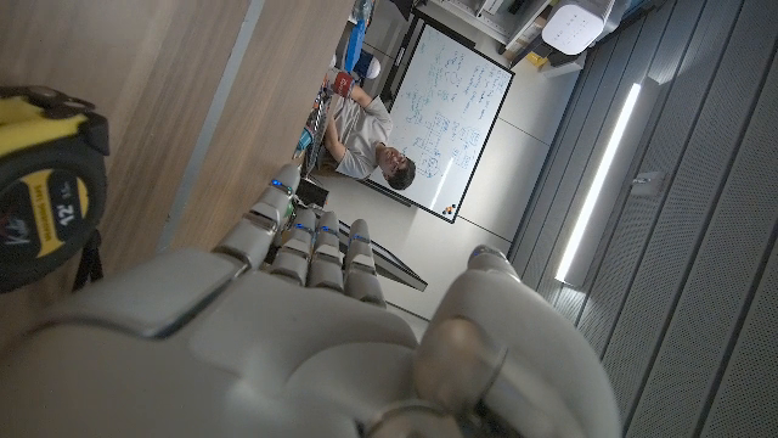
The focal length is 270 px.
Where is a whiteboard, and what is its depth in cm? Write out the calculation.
Location: (456, 116)
Edges: (388, 100), (487, 140)
Apparent size = √((487 − 388)² + (140 − 100)²) = 107 px
Actual size ≈ 76.9 cm
Depth = focal length × actual size / apparent size = 270 × 76.9 / 107 = 194.0 cm
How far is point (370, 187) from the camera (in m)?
1.99
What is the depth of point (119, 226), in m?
0.18
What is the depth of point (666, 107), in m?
1.49
